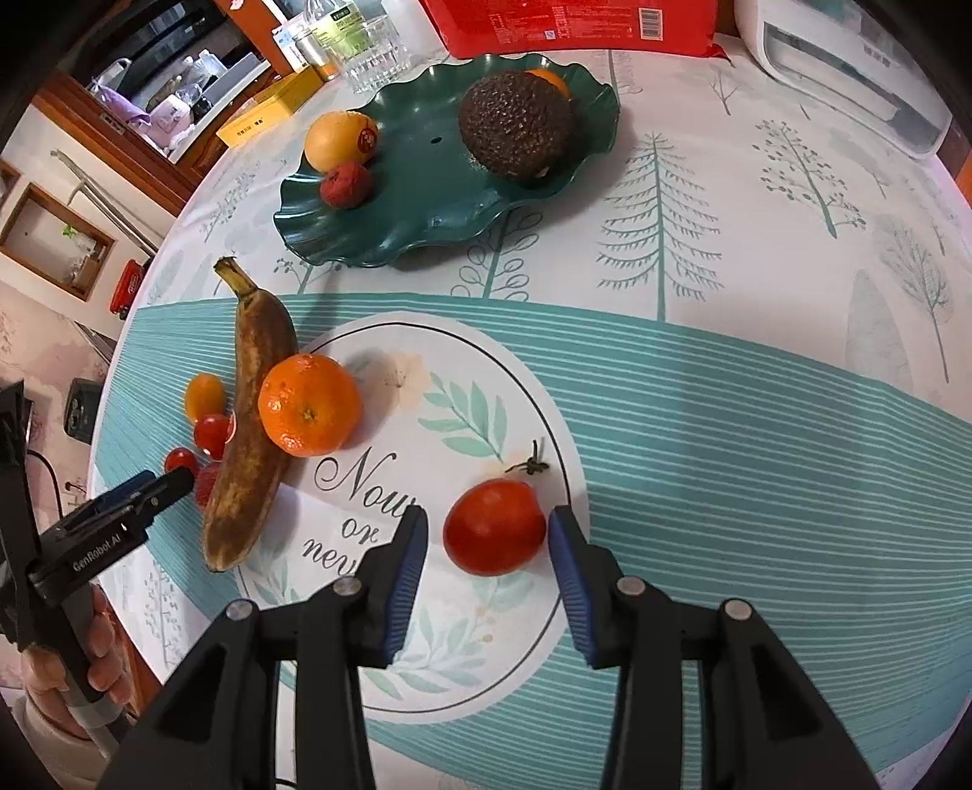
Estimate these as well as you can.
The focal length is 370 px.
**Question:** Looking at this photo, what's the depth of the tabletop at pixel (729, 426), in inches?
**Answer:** 5.0in

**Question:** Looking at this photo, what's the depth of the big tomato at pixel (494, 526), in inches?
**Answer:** 4.7in

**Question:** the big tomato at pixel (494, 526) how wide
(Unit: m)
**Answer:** 0.037m

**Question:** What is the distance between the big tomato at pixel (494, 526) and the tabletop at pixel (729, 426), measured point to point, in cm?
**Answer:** 10.1cm

